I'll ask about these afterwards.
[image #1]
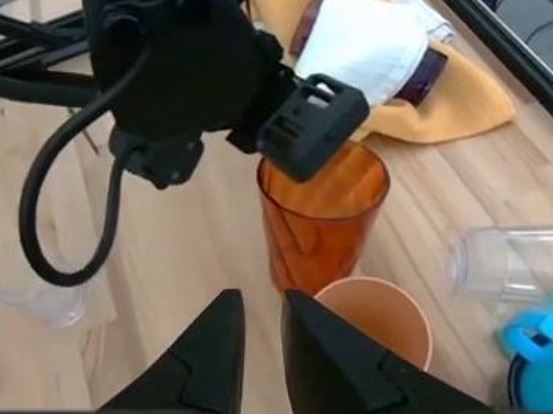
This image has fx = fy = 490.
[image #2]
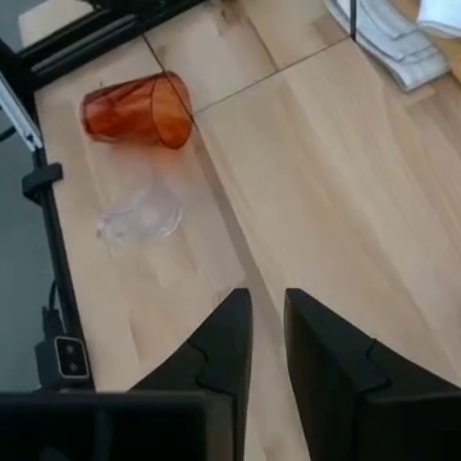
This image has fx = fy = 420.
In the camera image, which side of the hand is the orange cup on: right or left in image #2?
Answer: Left
